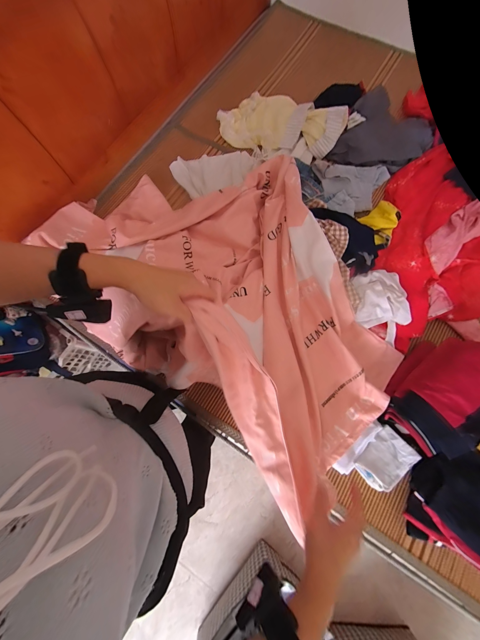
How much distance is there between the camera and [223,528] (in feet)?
3.687

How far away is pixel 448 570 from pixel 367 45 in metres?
1.924

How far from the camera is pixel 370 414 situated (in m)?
0.716

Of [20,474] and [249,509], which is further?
[249,509]

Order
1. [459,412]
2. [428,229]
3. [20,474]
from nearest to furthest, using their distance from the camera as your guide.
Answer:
[20,474] → [459,412] → [428,229]

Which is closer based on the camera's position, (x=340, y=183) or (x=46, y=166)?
(x=46, y=166)

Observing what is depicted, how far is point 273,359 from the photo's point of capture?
0.744 metres

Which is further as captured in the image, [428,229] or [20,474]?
[428,229]

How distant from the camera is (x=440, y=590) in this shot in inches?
28.00

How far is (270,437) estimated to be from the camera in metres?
0.500

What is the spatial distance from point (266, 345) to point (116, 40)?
3.334 feet

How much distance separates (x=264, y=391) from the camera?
0.476 metres

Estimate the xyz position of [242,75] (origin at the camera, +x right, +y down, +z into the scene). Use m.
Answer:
(0.005, -1.038, 0.985)

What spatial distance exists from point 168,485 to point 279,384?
17.70 inches

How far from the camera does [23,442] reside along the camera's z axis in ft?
0.576

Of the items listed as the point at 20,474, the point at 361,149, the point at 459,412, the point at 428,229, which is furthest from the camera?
the point at 361,149

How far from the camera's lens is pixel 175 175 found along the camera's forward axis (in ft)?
2.991

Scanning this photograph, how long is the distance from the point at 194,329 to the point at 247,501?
1098 mm

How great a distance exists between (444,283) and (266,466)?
0.779m

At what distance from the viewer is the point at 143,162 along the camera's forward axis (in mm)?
938

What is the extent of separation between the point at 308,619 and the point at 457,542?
22.28 inches

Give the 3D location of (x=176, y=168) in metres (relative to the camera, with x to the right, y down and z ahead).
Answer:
(-0.249, -0.589, 0.903)

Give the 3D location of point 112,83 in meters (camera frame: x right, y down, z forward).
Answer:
(-0.413, -0.766, 0.732)
